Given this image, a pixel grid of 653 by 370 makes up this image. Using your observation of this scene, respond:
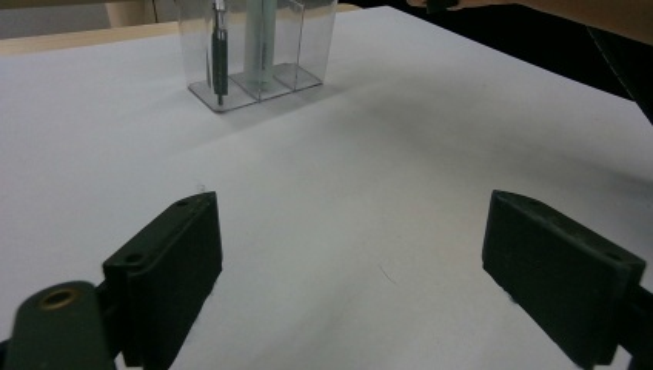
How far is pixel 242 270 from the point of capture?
17.5cm

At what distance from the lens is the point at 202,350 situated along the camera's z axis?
0.143 m

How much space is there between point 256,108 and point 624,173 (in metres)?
0.349

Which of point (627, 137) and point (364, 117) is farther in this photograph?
point (627, 137)

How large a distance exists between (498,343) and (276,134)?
0.203 meters

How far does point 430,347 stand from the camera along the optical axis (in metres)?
0.159

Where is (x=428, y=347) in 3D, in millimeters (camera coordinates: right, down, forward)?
(50, 78, 159)

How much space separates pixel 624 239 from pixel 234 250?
0.275 meters

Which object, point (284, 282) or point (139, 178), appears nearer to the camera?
point (284, 282)

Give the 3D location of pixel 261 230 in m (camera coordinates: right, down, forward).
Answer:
(-0.038, 0.027, 0.197)

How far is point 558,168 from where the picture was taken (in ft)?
0.987

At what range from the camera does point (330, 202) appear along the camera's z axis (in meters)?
0.223

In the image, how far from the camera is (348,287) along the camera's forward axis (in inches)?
6.99

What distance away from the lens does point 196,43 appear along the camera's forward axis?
0.852ft

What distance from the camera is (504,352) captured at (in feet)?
0.536

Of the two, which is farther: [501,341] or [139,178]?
[139,178]

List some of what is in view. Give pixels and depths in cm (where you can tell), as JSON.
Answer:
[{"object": "black pen", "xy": [219, 53], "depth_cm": 25.0}, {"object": "green marker", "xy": [261, 39], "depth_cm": 26.4}, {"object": "clear plastic holder", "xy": [308, 47]}]

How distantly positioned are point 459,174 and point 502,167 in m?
0.049
